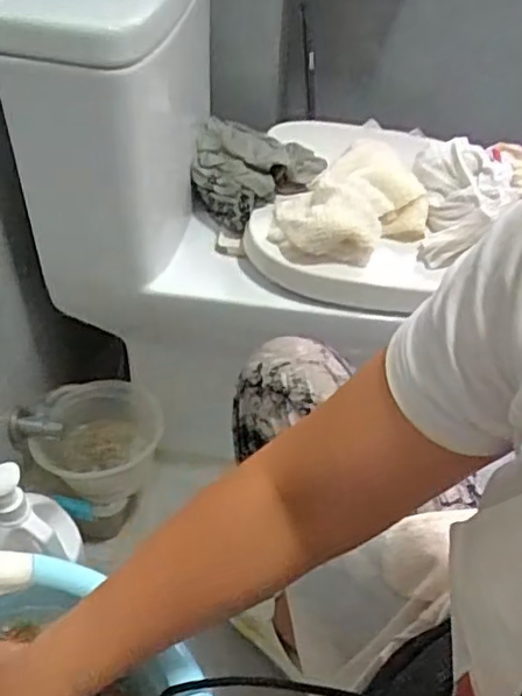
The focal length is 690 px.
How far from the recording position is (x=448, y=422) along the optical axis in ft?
1.034

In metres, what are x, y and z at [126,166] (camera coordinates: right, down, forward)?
(-0.183, -0.246, 0.963)

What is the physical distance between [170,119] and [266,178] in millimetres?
194

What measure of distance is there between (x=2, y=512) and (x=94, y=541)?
31.2 centimetres

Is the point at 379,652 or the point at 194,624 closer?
the point at 194,624

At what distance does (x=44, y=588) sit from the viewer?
53.0 cm

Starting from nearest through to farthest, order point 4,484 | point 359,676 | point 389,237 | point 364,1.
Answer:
1. point 359,676
2. point 4,484
3. point 389,237
4. point 364,1

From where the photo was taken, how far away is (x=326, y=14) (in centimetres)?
122.0

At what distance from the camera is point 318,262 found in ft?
2.702

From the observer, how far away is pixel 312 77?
1.359 meters

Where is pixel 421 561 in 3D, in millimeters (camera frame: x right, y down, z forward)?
(127, 169, 534)

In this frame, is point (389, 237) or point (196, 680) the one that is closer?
point (196, 680)

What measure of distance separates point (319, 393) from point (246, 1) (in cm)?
85.0

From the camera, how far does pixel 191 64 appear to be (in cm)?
91.9

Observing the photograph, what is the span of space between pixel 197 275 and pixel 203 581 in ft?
1.720

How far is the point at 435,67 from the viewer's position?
1.367m

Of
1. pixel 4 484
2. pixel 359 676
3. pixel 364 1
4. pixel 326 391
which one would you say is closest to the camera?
pixel 359 676

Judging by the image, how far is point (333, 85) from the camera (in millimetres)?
1367

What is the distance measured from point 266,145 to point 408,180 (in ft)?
0.621

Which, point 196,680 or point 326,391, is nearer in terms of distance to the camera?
point 196,680

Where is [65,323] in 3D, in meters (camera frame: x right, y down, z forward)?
(-0.259, -0.032, 0.931)

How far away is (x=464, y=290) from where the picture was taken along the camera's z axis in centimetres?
29.7

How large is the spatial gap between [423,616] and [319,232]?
44.2cm
